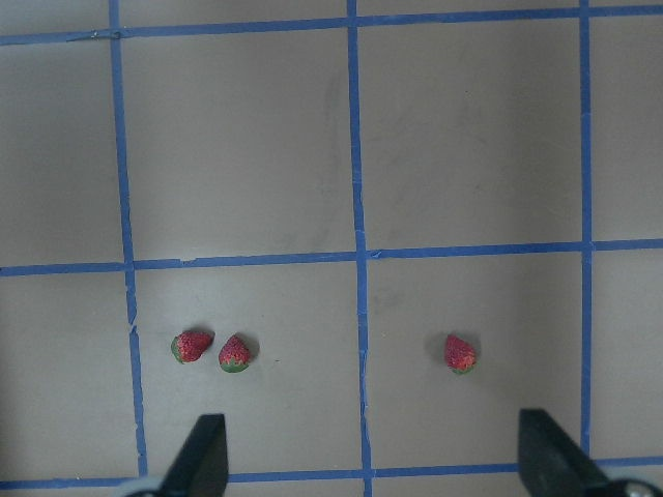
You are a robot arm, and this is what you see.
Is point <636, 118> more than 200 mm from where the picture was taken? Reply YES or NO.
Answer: YES.
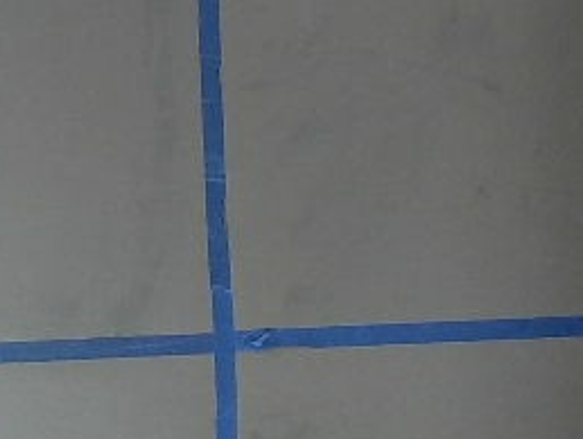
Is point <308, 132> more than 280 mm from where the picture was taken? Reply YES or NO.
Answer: YES.
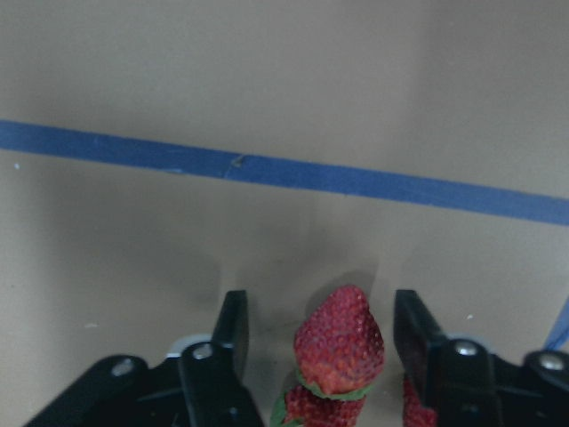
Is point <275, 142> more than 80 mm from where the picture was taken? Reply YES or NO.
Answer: YES.
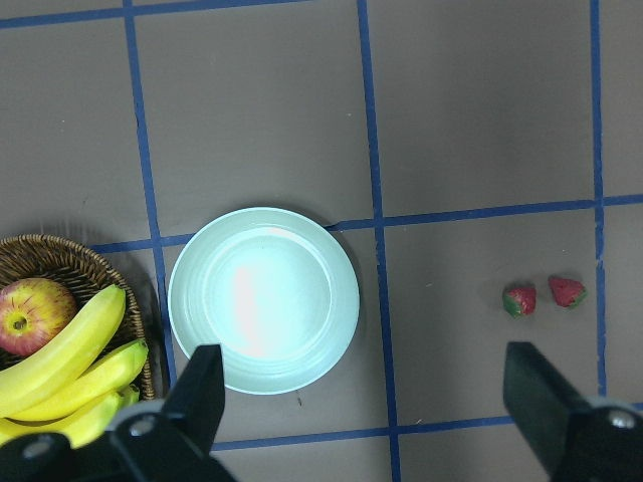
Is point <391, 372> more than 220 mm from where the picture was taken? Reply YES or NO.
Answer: YES.
